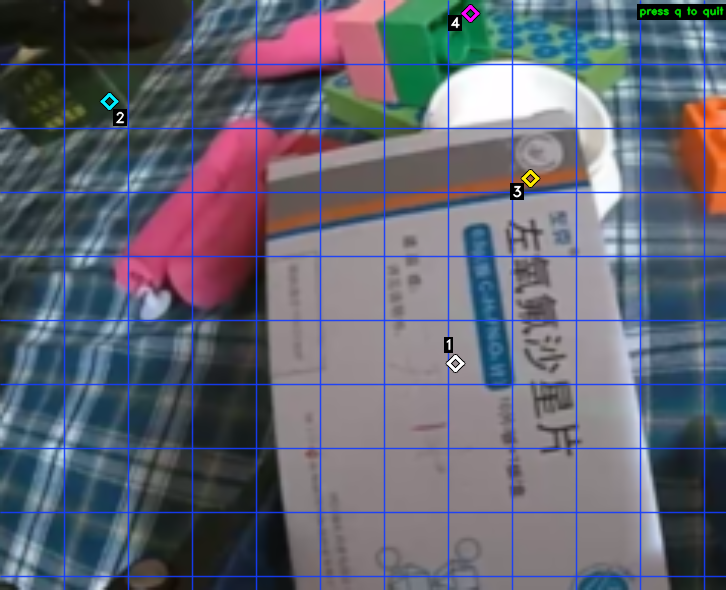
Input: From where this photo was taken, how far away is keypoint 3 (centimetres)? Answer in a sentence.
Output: The camera is 10.3cm from keypoint 3.
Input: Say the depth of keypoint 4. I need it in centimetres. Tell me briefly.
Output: 17.2cm from the camera.
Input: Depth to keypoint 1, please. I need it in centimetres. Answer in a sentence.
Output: That's 9.7cm.
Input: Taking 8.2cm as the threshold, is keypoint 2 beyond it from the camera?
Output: yes
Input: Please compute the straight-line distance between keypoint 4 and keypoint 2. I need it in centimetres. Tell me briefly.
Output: approx 11.3cm
